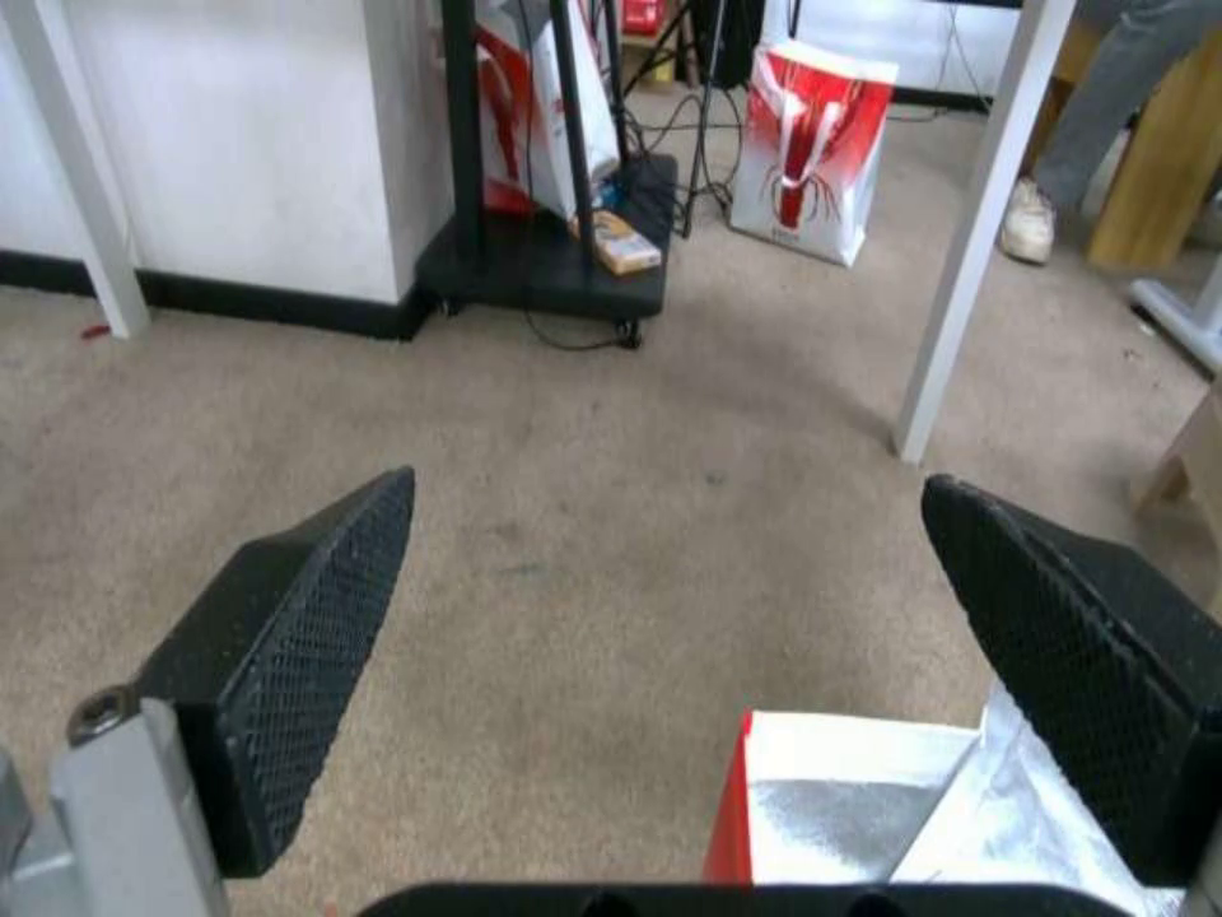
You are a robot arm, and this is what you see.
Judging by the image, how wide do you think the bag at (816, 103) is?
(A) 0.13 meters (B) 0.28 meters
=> B
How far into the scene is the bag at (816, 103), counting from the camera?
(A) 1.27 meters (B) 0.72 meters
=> A
